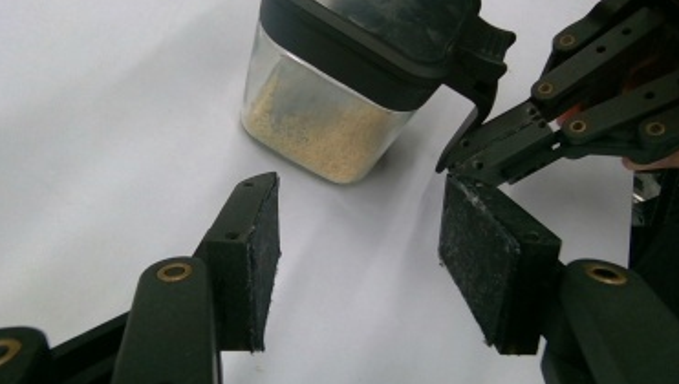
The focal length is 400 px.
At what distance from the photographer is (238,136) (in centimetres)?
19.9

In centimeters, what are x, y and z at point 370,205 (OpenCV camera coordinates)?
(1.6, 0.7, 20.6)

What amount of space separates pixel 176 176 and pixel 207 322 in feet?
0.441

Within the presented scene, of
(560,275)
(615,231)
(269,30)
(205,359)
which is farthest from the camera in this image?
(615,231)

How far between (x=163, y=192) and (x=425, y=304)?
13.2 cm

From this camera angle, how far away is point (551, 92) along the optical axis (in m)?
0.156

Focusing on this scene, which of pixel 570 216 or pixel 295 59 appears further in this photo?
pixel 570 216

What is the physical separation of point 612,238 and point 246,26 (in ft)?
0.856

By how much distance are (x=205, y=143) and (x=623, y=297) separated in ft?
0.566

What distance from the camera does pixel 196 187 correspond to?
0.179m

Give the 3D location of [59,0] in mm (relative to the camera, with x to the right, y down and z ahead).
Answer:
(-146, -100, 199)

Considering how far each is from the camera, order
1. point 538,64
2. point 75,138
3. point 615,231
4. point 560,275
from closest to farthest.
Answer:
point 560,275
point 75,138
point 615,231
point 538,64

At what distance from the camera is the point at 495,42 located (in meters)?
0.164

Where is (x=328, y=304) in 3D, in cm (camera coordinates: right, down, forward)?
(-0.5, 5.0, 17.6)

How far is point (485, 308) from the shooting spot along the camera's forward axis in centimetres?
8.4

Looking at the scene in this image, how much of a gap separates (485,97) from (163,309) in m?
0.154

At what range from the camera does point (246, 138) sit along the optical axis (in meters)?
0.200

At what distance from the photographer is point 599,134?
0.144 meters

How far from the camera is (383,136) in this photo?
0.552 ft

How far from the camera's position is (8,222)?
0.483 feet

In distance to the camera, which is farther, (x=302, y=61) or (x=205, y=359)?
(x=302, y=61)

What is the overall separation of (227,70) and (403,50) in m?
0.115

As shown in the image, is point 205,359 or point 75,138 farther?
point 75,138
